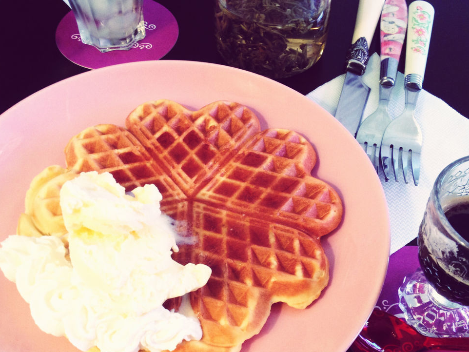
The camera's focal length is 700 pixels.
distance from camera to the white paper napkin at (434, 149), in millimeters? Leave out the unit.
502
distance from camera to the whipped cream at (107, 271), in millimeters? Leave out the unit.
379
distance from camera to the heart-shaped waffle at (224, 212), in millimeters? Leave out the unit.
456
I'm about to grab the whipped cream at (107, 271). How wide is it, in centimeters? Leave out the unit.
11.9
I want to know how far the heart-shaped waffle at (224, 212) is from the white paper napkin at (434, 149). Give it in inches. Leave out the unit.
6.4
